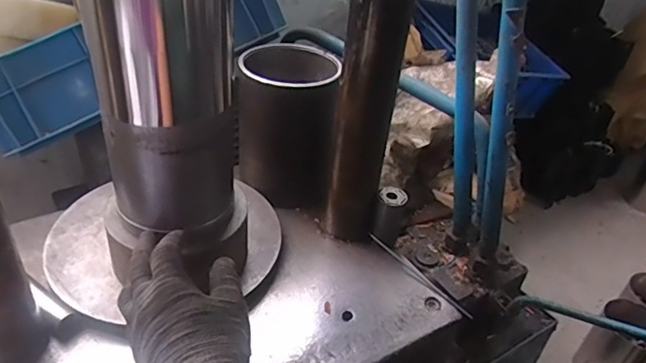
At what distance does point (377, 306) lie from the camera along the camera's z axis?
0.57m

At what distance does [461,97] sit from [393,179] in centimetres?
20.1

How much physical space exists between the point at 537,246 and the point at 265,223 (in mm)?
982

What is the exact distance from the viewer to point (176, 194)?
48.1cm

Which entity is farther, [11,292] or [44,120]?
[44,120]

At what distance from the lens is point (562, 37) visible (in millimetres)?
1388

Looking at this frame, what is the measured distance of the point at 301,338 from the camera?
52.9cm

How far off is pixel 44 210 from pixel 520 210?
4.014ft

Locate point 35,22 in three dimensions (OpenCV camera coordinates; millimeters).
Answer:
(-409, -226, 722)

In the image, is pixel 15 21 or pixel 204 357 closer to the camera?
pixel 204 357

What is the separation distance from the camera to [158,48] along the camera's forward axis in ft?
1.35

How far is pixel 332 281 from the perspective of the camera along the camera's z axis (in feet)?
1.96

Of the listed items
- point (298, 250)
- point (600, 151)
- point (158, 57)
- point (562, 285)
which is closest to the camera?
point (158, 57)

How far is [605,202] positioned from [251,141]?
130.0cm

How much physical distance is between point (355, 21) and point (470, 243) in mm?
431

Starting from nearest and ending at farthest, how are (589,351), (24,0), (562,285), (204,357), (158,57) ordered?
(204,357)
(158,57)
(24,0)
(589,351)
(562,285)

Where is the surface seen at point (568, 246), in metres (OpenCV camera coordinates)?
(0.668, 0.178, 1.383)

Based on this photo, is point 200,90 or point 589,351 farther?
point 589,351

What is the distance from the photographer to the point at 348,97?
21.59 inches

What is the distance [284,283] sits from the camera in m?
0.59

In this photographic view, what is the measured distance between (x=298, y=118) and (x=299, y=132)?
21 millimetres

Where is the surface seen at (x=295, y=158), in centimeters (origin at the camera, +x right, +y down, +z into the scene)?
(-3.6, -3.0, 66.5)

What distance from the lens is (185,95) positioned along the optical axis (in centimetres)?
44.3
